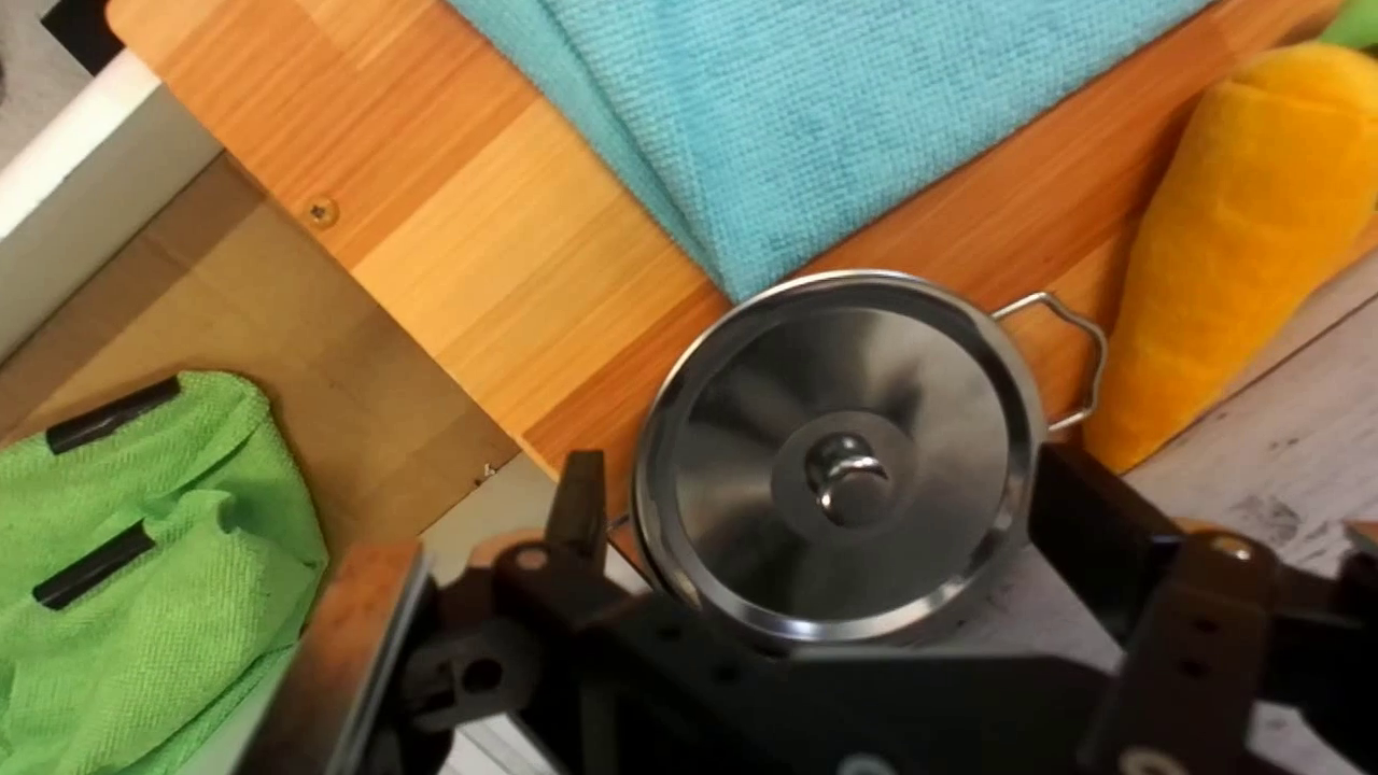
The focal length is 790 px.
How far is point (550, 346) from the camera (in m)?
0.214
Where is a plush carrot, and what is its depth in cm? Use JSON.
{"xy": [1261, 211], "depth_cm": 18.3}
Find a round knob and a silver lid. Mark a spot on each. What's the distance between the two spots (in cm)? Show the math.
Round knob: pixel (848, 480), depth ~ 21.1 cm
Silver lid: pixel (844, 428), depth ~ 20.9 cm
Difference in the image plane ~ 1.4 cm
Depth difference = 21.1 - 20.9 = 0.2 cm
Distance = sqrt(difference in the image plane**2 + depth difference**2) = sqrt(1.4**2 + 0.2**2) = 1.4 cm
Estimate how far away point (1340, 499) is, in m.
0.177
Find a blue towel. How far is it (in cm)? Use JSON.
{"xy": [772, 114], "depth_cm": 18.7}
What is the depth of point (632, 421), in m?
0.222
